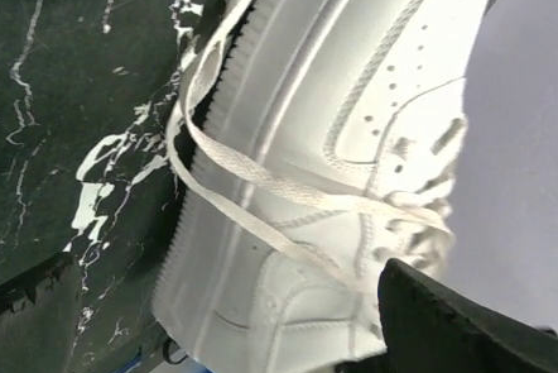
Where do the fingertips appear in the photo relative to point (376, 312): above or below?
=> above
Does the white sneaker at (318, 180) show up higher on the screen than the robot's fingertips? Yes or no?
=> yes
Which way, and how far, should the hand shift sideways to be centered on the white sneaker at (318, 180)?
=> right 0.033 m
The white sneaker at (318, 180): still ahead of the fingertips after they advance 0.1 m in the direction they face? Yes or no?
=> no
